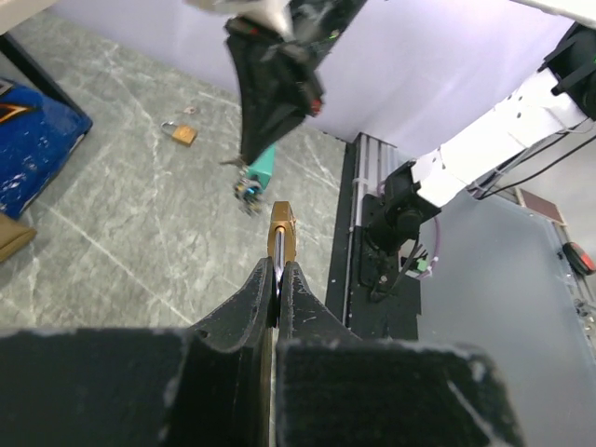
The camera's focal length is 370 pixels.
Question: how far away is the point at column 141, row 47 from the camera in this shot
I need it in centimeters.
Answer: approx. 73.1 centimeters

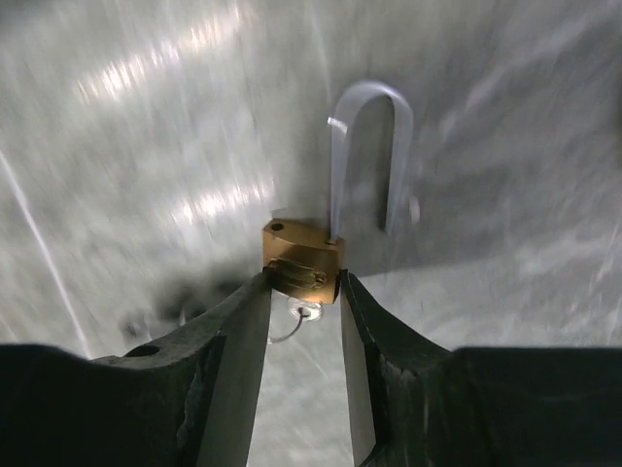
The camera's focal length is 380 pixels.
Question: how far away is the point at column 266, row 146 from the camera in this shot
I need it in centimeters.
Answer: approx. 12.9 centimeters

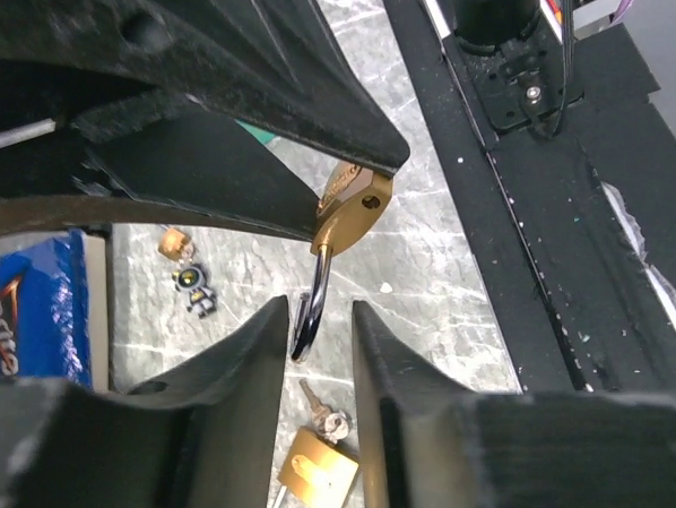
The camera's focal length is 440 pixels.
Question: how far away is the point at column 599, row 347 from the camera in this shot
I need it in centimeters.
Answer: approx. 28.8 centimeters

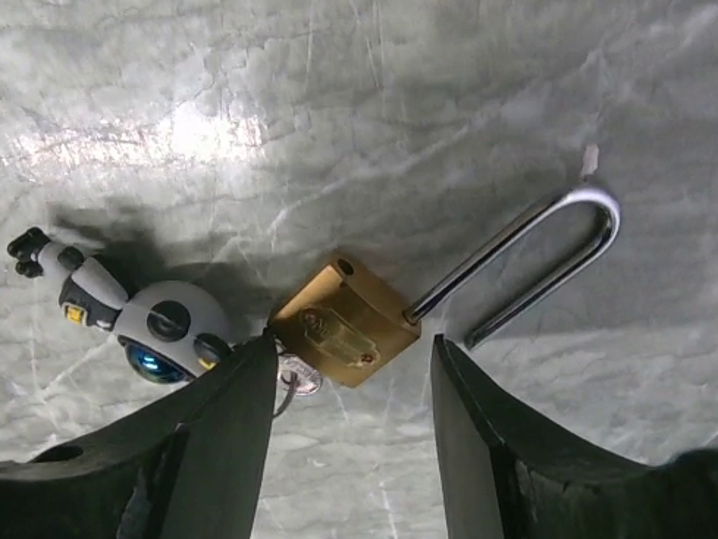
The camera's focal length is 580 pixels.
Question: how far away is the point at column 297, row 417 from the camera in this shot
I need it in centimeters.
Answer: approx. 17.7 centimeters

